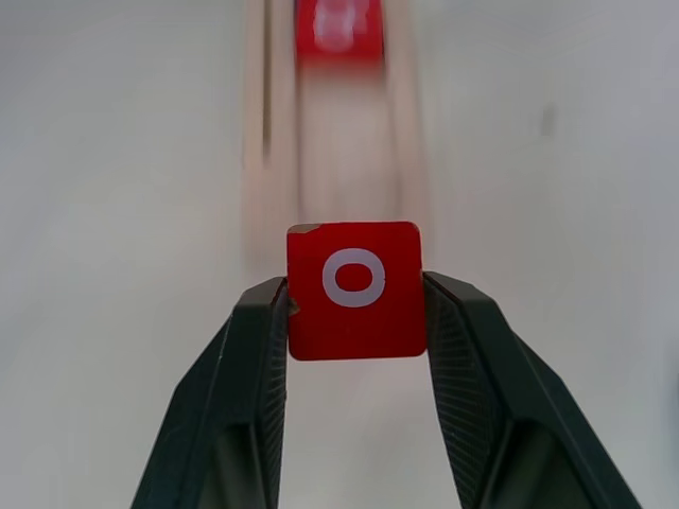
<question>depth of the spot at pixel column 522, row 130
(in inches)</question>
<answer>Roughly 6.7in from the viewpoint.</answer>
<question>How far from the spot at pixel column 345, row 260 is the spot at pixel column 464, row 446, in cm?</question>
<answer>Looks like 4.6cm.</answer>
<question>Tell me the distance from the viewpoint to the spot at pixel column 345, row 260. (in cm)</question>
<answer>It's 9.8cm away.</answer>
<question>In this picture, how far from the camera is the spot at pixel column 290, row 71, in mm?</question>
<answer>The spot at pixel column 290, row 71 sits about 166mm away.</answer>
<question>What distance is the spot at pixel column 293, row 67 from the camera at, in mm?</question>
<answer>About 166mm.</answer>
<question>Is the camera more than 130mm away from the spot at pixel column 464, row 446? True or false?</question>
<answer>false</answer>
